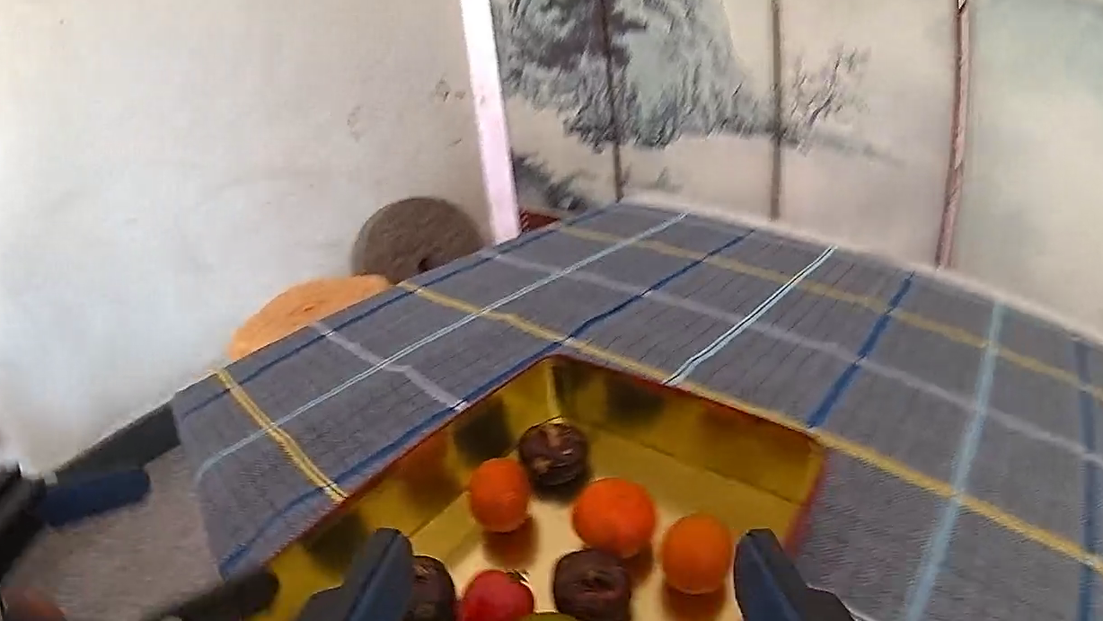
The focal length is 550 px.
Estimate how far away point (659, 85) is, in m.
1.24
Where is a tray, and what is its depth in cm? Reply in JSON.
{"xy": [698, 453], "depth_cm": 29.9}
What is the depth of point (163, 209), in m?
1.14
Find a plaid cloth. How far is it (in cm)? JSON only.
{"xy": [1027, 493], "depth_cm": 24.9}
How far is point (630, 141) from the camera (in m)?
1.39
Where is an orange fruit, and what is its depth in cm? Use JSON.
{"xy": [613, 513], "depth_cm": 24.5}
